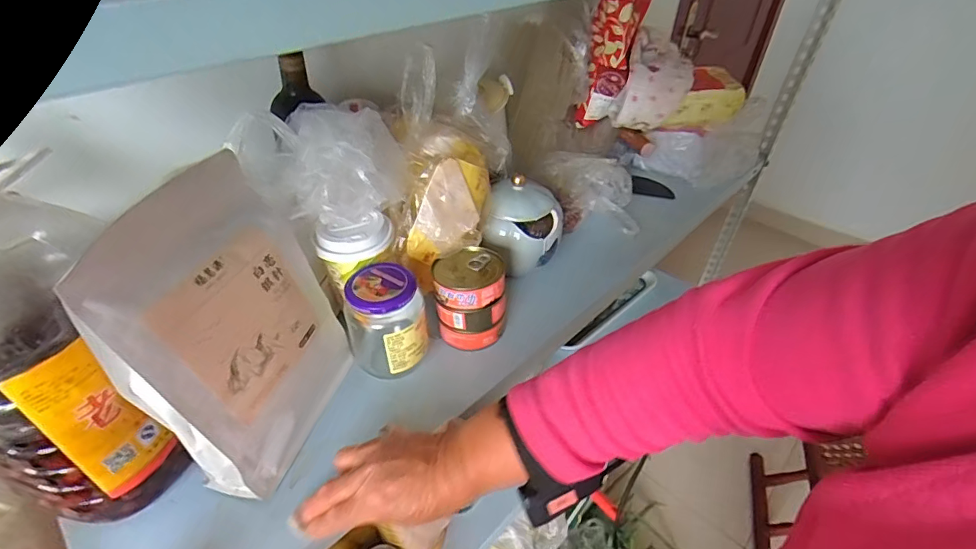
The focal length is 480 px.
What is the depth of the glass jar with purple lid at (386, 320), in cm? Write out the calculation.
Edge pixels: (386, 262), (386, 378)
True size: about 12.5 cm
Size in pixels = 378 - 262 = 116 px
Depth = focal length * true size / size in pixels = 480 * 12.5 / 116 = 51.7 cm
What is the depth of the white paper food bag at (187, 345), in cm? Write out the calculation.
Edge pixels: (108, 225), (295, 459)
True size: about 26.7 cm
Size in pixels = sqrt((295 - 108)^2 + (459 - 225)^2) = 300 px
Depth = focal length * true size / size in pixels = 480 * 26.7 / 300 = 42.7 cm
